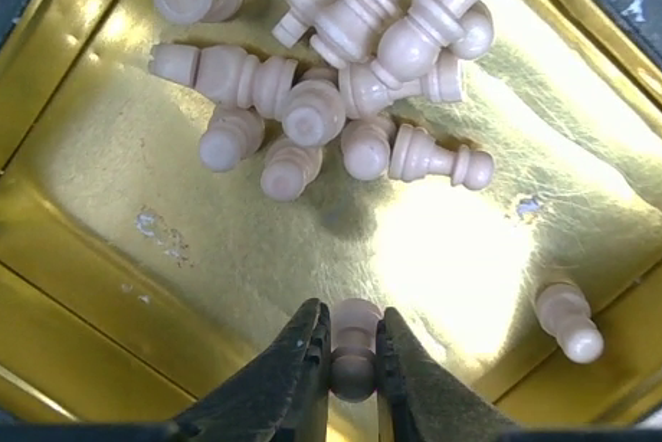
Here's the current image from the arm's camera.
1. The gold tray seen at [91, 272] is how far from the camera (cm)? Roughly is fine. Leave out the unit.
20
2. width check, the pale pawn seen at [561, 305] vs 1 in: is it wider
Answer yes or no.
no
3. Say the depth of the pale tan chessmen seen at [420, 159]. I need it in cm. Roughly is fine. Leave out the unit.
17
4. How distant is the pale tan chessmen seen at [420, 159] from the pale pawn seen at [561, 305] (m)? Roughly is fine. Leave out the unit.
0.06
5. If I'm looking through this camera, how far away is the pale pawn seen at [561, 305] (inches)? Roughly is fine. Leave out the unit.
7
